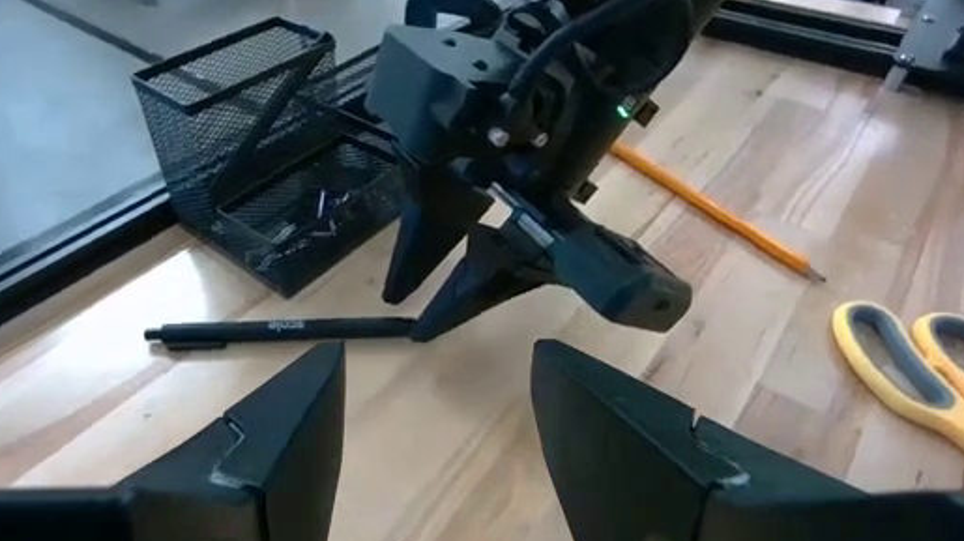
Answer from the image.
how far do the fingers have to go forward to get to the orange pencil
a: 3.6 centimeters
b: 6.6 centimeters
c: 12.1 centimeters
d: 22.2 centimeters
d
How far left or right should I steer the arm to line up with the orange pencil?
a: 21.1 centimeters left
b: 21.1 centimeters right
b
